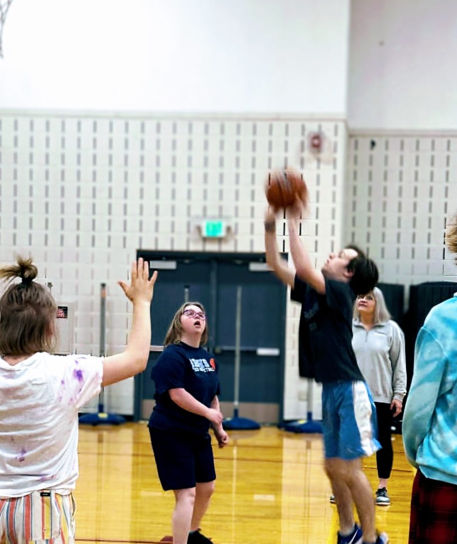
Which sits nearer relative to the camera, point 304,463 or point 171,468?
point 171,468

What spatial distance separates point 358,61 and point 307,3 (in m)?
1.21

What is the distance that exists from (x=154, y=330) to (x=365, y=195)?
7.46 meters

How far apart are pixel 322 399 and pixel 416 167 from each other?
26.8 ft

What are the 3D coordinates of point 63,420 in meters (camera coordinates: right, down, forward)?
(-0.55, 0.50, 2.76)

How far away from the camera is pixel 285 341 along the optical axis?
34.3 feet

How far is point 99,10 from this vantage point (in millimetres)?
10607

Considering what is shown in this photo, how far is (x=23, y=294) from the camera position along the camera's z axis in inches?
111

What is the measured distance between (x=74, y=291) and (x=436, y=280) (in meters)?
5.83

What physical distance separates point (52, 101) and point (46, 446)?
8520mm

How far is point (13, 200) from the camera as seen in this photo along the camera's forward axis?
1064 cm

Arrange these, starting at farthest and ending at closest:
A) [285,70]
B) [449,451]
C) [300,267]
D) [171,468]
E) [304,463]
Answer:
[285,70] > [304,463] > [171,468] > [300,267] > [449,451]

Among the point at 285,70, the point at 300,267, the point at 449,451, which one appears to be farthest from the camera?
the point at 285,70

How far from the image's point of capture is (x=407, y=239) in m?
11.0

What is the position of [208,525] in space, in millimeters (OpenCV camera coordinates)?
(-137, 1731, 5597)

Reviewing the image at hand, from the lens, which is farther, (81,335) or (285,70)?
(285,70)

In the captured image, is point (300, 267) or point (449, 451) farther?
point (300, 267)

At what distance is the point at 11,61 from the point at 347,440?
866 cm

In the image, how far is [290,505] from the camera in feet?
20.1

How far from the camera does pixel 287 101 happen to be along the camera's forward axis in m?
10.5

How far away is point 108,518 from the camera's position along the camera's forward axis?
18.2 ft

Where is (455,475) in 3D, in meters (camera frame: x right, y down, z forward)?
(0.71, 0.63, 2.53)

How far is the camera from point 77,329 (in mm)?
5058
